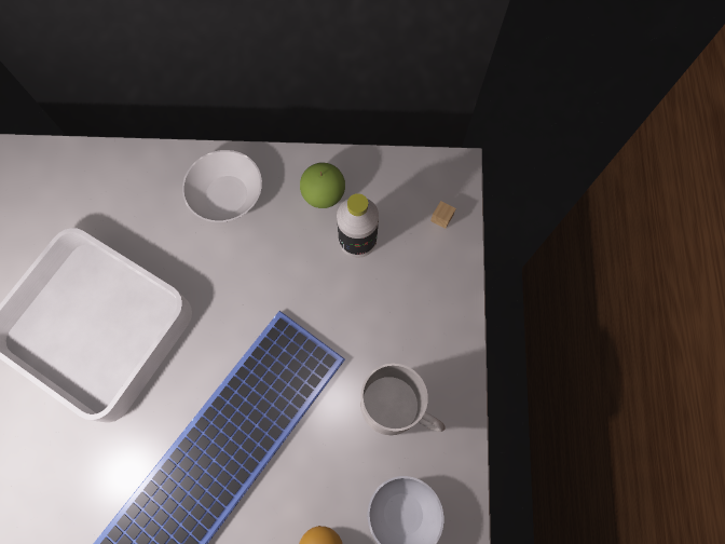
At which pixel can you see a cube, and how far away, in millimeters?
(442,214), 934 millimeters

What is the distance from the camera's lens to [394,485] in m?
0.808

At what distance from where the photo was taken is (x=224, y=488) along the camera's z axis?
0.806 m

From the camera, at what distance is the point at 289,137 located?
1.284 m

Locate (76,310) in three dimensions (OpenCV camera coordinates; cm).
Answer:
(-47.2, 6.3, 90.0)

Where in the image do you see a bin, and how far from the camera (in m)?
(87, 326), 0.892 m

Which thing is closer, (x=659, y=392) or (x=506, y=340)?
(x=659, y=392)

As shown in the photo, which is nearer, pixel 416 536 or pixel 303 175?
pixel 416 536

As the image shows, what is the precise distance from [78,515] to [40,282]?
37.2 cm

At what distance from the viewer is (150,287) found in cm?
91.4

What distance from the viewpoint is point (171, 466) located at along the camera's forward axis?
81.1cm

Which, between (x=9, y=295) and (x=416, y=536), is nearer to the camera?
(x=416, y=536)

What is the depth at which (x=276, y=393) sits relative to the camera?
84.8 cm

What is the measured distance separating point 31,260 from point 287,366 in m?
0.485

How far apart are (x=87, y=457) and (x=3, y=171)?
54.5 centimetres

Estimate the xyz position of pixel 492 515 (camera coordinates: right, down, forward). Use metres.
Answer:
(0.313, 0.590, 1.399)

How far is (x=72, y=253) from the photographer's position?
36.72 inches

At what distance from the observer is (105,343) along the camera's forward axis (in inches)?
34.76

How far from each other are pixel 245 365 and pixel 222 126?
0.625 m

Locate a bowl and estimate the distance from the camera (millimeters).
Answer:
[221, 186], 974 millimeters
